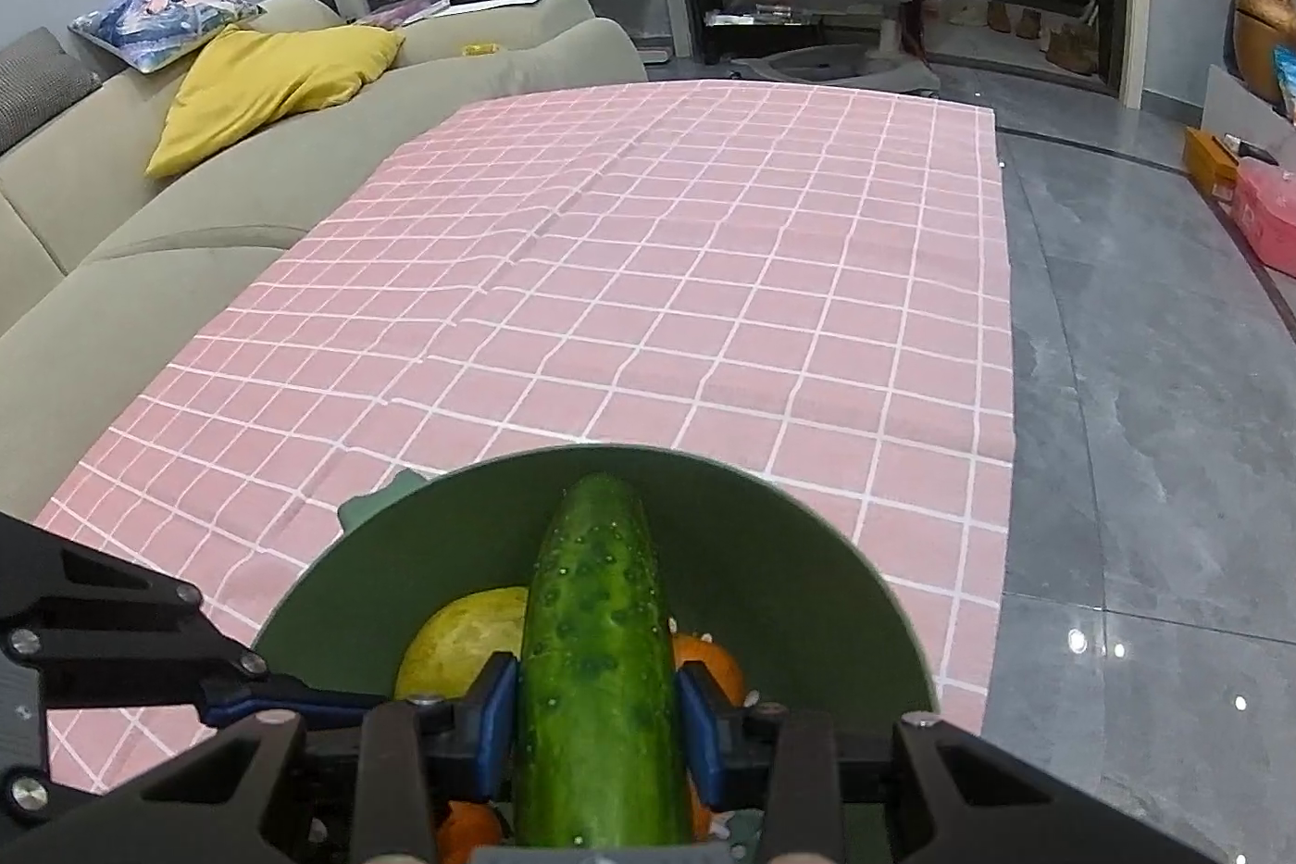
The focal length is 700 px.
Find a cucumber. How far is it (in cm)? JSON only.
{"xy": [597, 765], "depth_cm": 10.8}
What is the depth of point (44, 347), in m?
0.641
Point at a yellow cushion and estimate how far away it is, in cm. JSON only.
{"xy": [247, 79], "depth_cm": 101.9}
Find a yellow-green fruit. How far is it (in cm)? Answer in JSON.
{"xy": [453, 644], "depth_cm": 20.9}
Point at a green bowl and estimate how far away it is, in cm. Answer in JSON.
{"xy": [756, 572], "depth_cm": 21.2}
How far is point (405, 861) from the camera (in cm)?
5.9
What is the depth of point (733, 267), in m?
0.433
